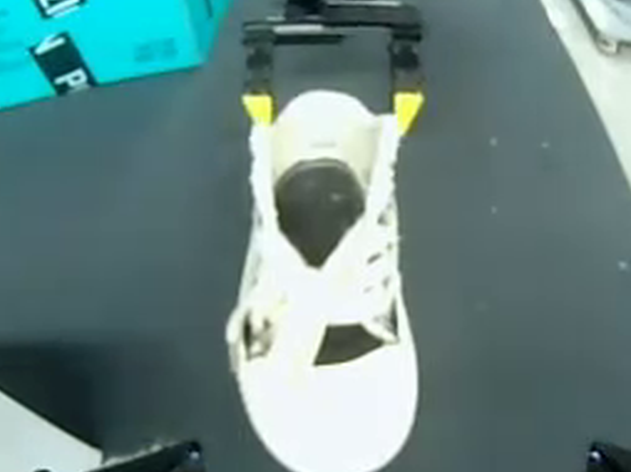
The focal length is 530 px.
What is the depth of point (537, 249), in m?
0.359
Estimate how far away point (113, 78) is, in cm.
46.8
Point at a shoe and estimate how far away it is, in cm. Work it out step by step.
Pixel: (319, 329)
Opposite edges: (240, 292), (399, 280)
Apparent size = sqrt((399 - 240)**2 + (292 - 280)**2) = 159 px
True size ~ 8.2 cm
Distance from the camera = focal length * true size / apparent size = 530 * 8.2 / 159 = 27.3 cm
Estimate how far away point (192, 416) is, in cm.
28.6
